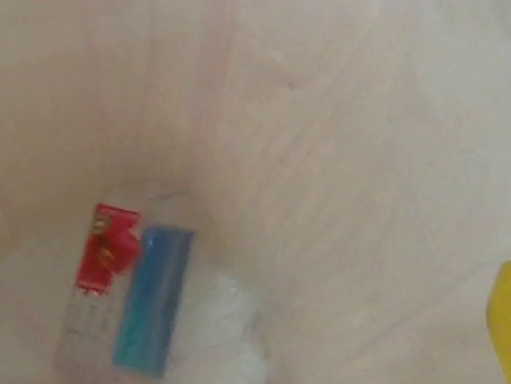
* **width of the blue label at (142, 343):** 33 millimetres.
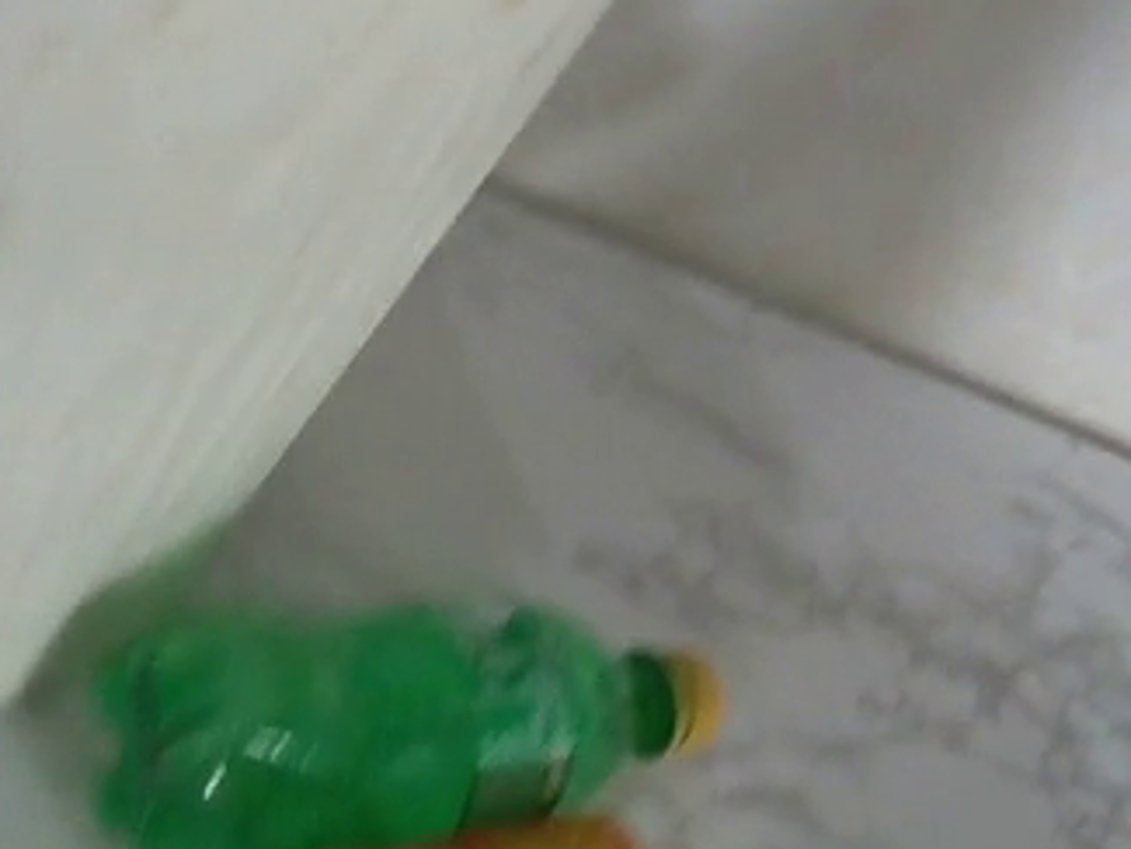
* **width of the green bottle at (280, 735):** 55 millimetres.
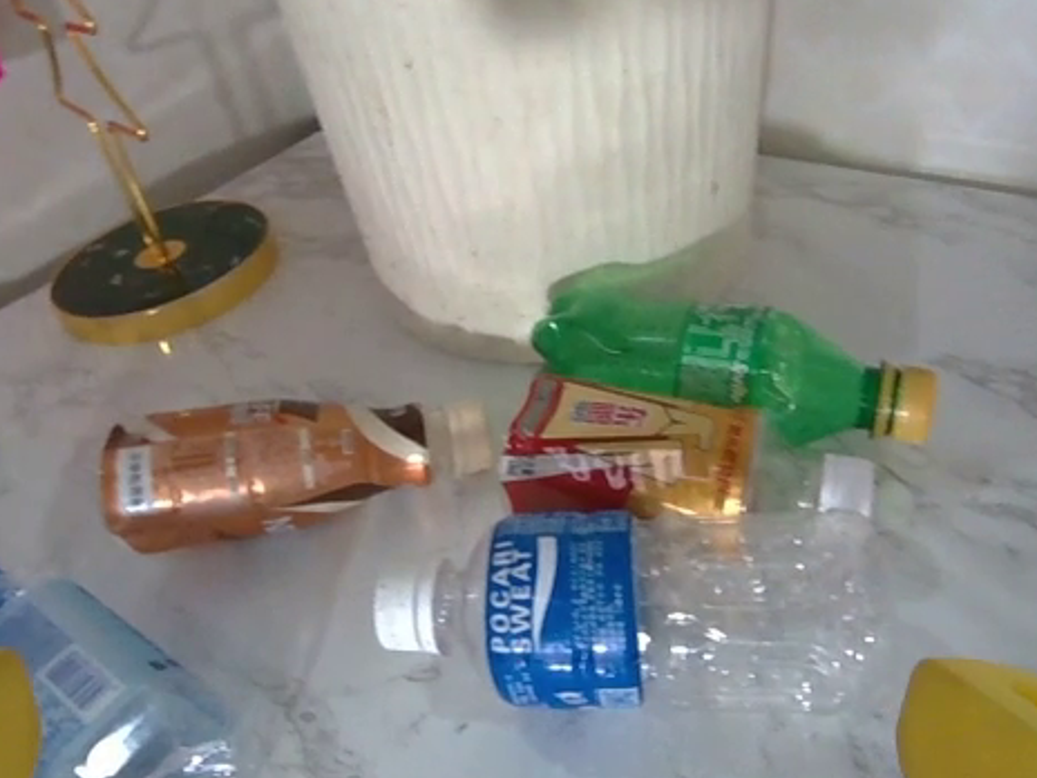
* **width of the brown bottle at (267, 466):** 52 millimetres.
